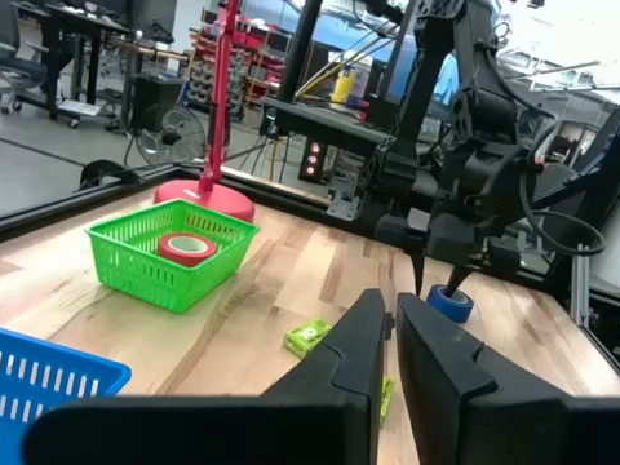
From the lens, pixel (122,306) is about 16.6 inches away.
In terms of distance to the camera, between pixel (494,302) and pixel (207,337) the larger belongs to pixel (494,302).
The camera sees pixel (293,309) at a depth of 19.3 inches.
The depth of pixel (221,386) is 14.1 inches.
